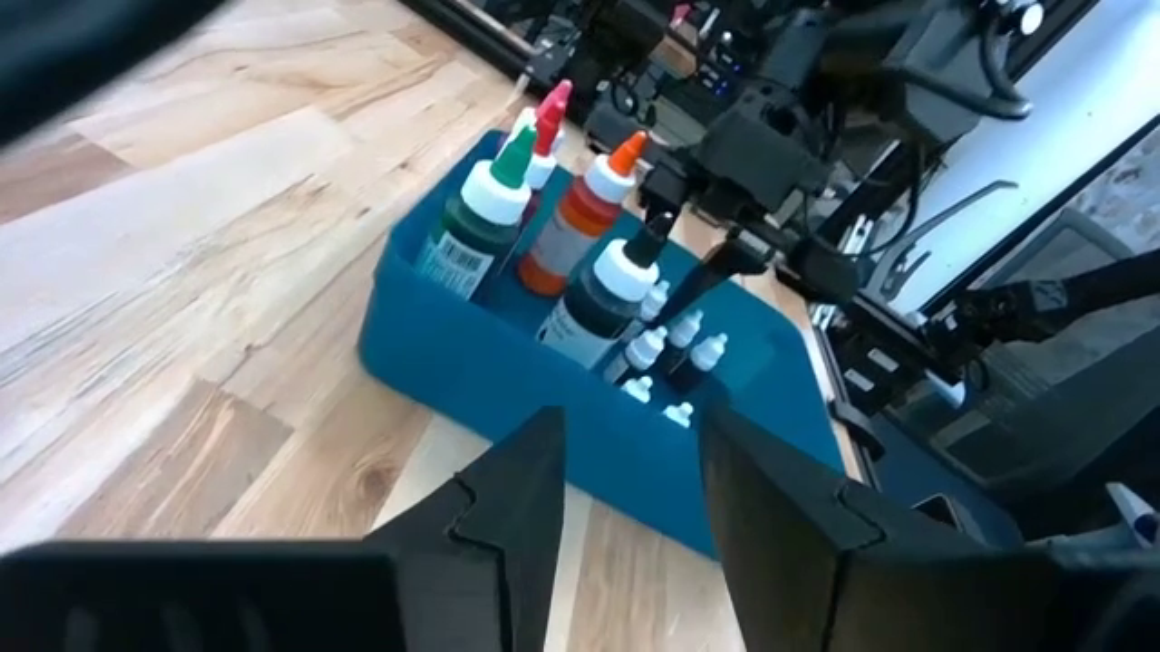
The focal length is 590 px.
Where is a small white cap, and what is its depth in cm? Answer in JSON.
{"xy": [626, 279], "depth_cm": 26.4}
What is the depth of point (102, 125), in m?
0.285
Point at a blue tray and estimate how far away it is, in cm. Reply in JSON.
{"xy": [448, 350], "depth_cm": 24.7}
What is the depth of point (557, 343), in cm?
28.4
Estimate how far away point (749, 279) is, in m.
0.667
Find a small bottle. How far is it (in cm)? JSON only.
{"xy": [695, 368], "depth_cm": 39.0}
